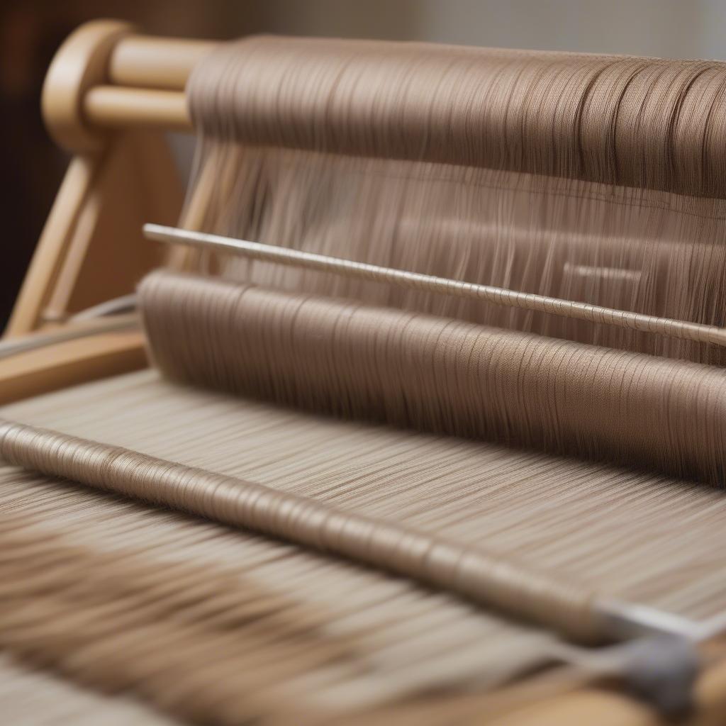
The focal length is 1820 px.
Next: point (465,590) or the wooden dowel at pixel (137,109), which is closer to the camera? Pretty sure it's point (465,590).
Depth of point (116,52) from the viewer? 115.7 cm or so.
Give me the direct distance from point (108,256) to the wooden dowel at pixel (137,109). ~14.7 cm
What's the camera's distance to point (108,256)? Its depth is about 124.3 cm.
Let me know the depth of point (324,383). Depth: 102.3 cm.
In three-dimensional space, how far apart are point (324,383) and point (116,52)? They're about 28.2 cm apart.
